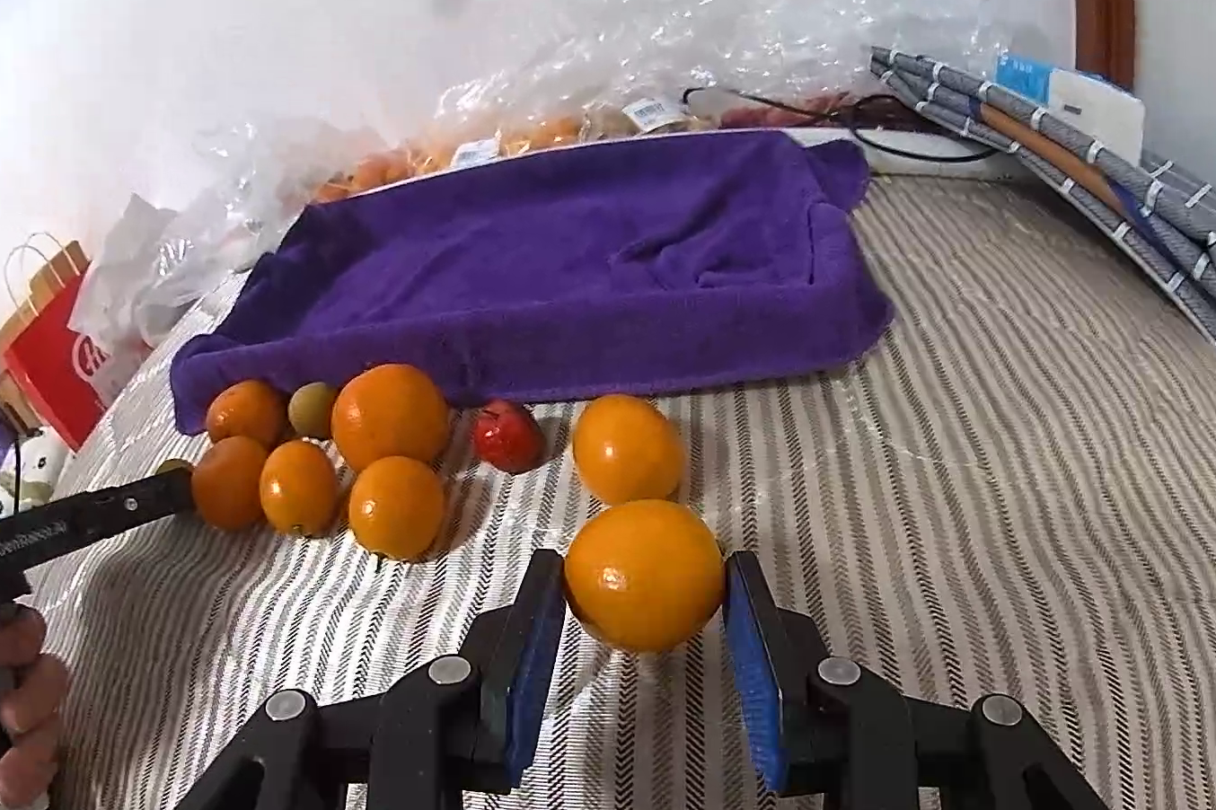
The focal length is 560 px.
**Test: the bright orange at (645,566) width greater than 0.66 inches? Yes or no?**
yes

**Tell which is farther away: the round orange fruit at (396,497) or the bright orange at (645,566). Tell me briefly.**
The round orange fruit, it's more distant.

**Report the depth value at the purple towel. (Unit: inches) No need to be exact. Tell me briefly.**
Close to 10 inches.

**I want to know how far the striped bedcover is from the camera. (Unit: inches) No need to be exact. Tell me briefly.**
About 6 inches.

